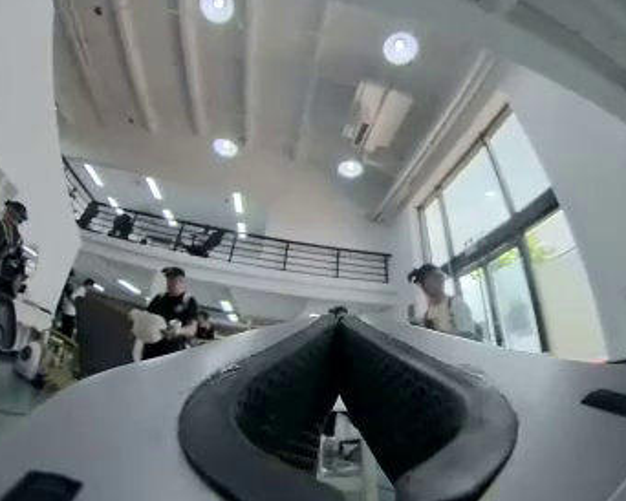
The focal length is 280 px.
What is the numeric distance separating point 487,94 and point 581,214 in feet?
8.219

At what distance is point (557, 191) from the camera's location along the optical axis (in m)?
2.403

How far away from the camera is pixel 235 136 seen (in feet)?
22.833

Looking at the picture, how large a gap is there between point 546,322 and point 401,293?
3434 millimetres

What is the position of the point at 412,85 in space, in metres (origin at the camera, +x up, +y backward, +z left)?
(3.199, -4.562, -1.982)

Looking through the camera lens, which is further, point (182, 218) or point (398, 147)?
point (182, 218)

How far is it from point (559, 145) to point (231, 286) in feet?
20.644

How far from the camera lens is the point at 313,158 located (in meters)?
7.049

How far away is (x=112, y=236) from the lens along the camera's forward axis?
6.269 metres

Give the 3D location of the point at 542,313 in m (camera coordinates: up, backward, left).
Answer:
(-0.930, -2.868, -2.775)

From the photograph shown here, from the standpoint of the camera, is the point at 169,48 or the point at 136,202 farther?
the point at 136,202

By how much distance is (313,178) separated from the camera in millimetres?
7254

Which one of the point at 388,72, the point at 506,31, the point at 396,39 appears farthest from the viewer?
the point at 388,72

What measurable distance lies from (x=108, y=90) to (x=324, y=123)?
19.076ft

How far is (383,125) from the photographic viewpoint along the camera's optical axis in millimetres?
5065

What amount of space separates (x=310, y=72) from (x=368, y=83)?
1.365m

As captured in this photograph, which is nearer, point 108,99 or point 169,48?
point 169,48

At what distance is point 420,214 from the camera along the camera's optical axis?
6232 millimetres

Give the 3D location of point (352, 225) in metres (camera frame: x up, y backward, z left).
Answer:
(0.622, -7.105, -1.015)

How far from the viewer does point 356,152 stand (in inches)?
258.99

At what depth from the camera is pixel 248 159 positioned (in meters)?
7.044

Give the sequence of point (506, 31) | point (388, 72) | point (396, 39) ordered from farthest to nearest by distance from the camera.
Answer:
1. point (388, 72)
2. point (396, 39)
3. point (506, 31)

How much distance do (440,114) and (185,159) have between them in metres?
6.245
